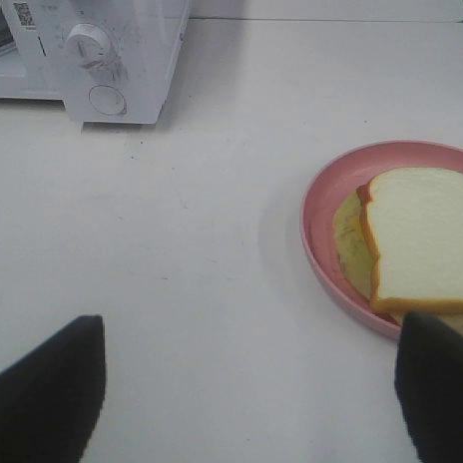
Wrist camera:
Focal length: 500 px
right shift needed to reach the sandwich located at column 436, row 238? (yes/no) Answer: Yes.
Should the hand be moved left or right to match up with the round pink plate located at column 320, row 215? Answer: Right.
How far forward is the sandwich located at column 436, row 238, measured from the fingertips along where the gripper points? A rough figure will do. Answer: 24 centimetres.
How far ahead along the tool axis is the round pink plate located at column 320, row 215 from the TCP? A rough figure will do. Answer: 31 centimetres.
